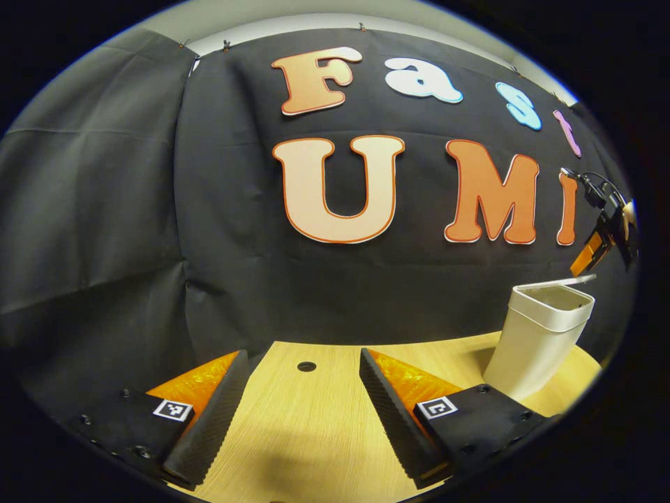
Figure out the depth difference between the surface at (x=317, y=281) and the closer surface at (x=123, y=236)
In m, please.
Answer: approx. 0.304 m
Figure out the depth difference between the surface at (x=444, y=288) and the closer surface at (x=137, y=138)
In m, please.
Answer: approx. 0.292 m
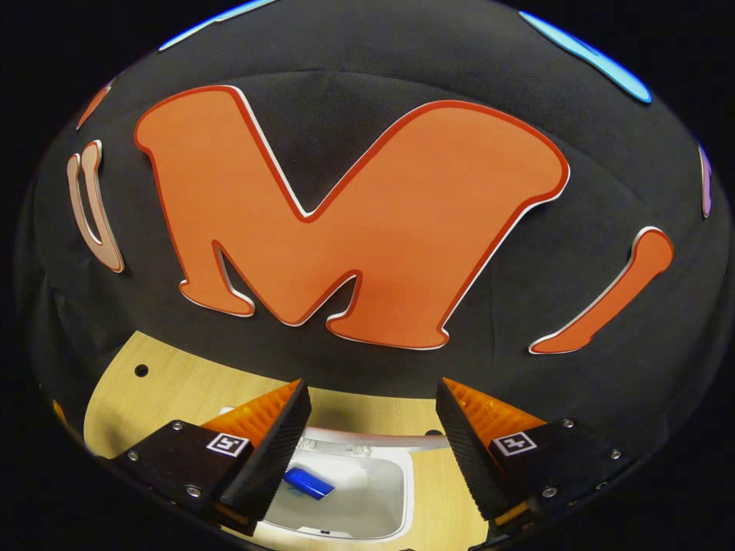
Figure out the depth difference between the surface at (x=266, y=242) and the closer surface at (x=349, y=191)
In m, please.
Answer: approx. 0.032 m
